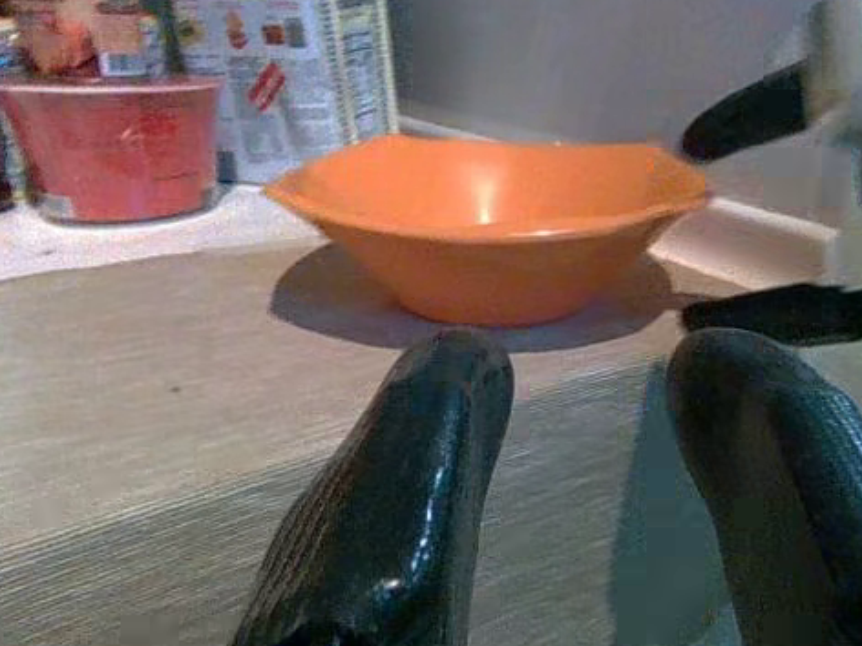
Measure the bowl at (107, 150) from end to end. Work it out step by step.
Real size ~ 8.4 cm
Endpoints: (107, 81), (109, 222)
Apparent size = sqrt((109 - 107)**2 + (222 - 81)**2) = 141 px
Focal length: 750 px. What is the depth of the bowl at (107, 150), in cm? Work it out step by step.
Distance = focal length * real size / apparent size = 750 * 8.4 / 141 = 44.7 cm
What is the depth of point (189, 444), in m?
0.214
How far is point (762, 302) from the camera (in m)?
0.254
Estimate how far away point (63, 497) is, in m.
0.190
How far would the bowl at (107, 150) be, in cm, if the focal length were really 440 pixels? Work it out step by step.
Distance = focal length * real size / apparent size = 440 * 8.4 / 141 = 26.2 cm
